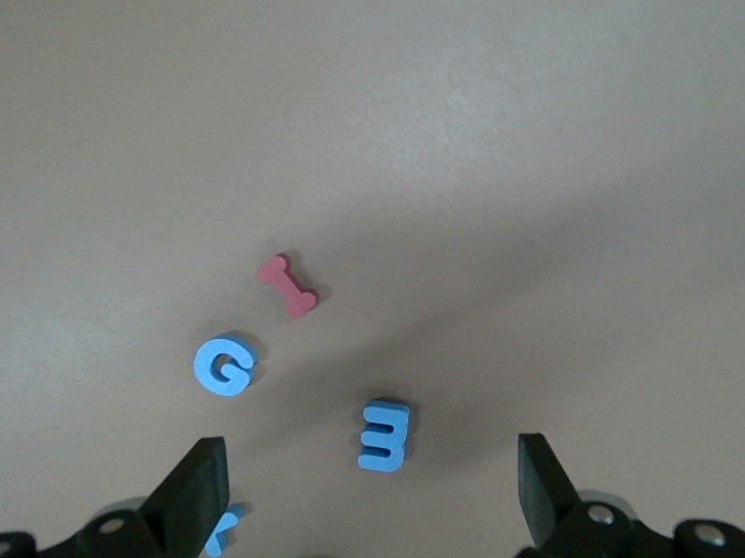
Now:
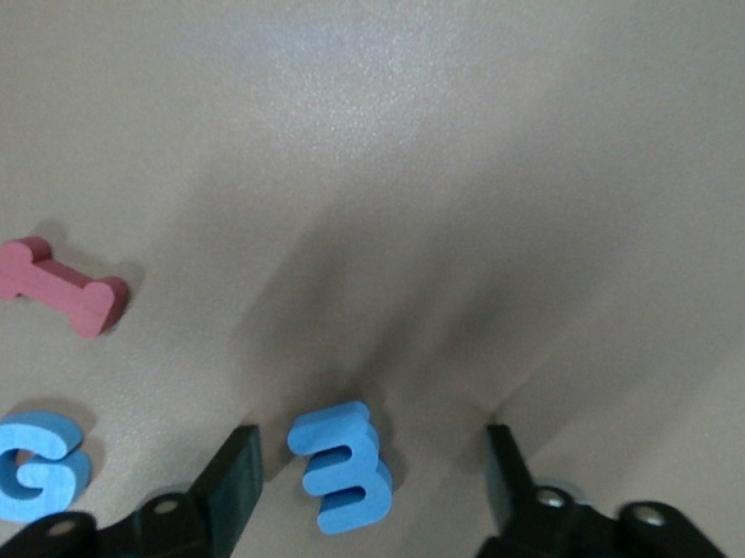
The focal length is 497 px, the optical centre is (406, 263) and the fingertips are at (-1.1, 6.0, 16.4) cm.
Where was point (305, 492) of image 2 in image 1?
[359, 440]
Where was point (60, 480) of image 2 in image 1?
[241, 379]
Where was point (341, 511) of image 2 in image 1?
[373, 458]
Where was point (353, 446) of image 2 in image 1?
[395, 427]
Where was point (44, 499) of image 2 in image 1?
[228, 385]
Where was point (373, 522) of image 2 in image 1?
[388, 471]
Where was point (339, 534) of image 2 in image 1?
[364, 469]
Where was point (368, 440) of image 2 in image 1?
[404, 428]
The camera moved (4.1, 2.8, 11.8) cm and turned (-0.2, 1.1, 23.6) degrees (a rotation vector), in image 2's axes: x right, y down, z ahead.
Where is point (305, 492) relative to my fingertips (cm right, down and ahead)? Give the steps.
Match in image 1: (359, 440)
Lens distortion: small
With the camera's turn undone = (359, 440) rotated by (0.2, -1.1, -23.6) degrees = (424, 444)
Disparity in x = 424 − 305 = 119 px
Pixels from centre = 424 − 406 = 18 px
Depth = (focal length × move right − pixels from centre × move ahead) / disparity = (497 × 4.1 − 18 × 11.8) / 119 = (2037.7 − 212.4) / 119 = 1825.3 / 119 = 15.3 cm
Right of the camera = (x − centre x) × depth / focal length = (305 − 406) × 15.3 / 497 = -3.1 cm
Down from the camera = (y − centre y) × depth / focal length = (492 − 263) × 15.3 / 497 = 7.0 cm
Offset = (right, down, depth) − fingertips = (-3.1, 7.0, 15.3) − (-1.1, 6.0, 16.4) = (-2.0, 1.0, -1.1) cm
Is that point where the fingertips would close? maybe
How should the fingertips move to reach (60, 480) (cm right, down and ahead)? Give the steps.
Match in image 1: (241, 379)
Lens distortion: small
With the camera's turn undone = (241, 379) rotated by (0.2, -1.1, -23.6) degrees = (291, 436)
Disparity in x = 291 − 60 = 231 px
Pixels from centre = 291 − 406 = -115 px
Depth = (focal length × move right − pixels from centre × move ahead) / disparity = (497 × 4.1 − (-115) × 11.8) / 231 = (2037.7 − (-1357)) / 231 = 3394.7 / 231 = 14.7 cm
Right of the camera = (x − centre x) × depth / focal length = (60 − 406) × 14.7 / 497 = -10.2 cm
Down from the camera = (y − centre y) × depth / focal length = (480 − 263) × 14.7 / 497 = 6.4 cm
Offset = (right, down, depth) − fingertips = (-10.2, 6.4, 14.7) − (-1.1, 6.0, 16.4) = (-9.1, 0.4, -1.7) cm
Is that point where the fingertips would close? no
